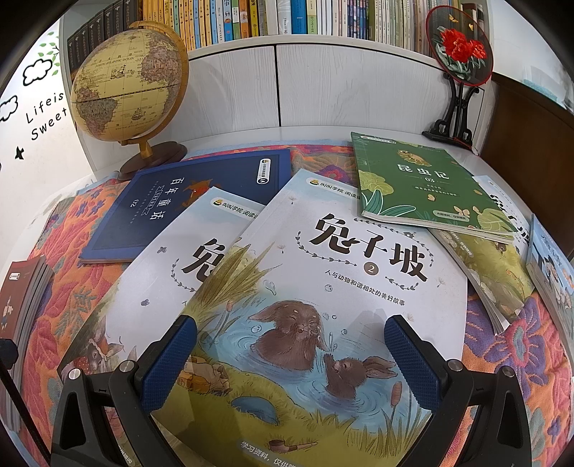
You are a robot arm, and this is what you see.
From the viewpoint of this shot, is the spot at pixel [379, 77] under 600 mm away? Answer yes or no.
yes

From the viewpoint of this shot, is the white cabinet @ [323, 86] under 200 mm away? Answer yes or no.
no

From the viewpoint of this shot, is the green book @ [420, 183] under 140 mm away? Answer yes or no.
no

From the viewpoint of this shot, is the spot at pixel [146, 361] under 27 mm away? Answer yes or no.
no

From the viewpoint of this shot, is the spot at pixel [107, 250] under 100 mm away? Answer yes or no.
no

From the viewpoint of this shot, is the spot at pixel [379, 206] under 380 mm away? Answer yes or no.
yes

